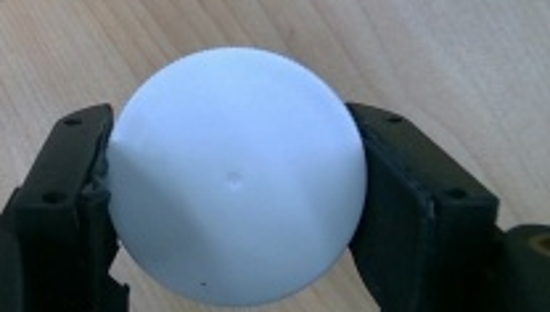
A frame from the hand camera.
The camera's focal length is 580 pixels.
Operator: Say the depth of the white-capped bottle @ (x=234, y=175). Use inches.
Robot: It's about 3.4 inches away.
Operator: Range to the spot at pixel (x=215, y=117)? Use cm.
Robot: Roughly 8.6 centimetres from the viewpoint.
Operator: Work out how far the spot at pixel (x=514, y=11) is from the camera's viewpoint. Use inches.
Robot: It's about 7.2 inches away.
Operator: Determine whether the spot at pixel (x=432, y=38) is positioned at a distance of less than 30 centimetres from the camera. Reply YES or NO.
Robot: YES
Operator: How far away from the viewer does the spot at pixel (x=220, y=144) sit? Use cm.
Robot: Around 8.6 centimetres.
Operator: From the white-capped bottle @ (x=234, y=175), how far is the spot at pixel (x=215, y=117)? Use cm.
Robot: My estimate is 0.9 centimetres.
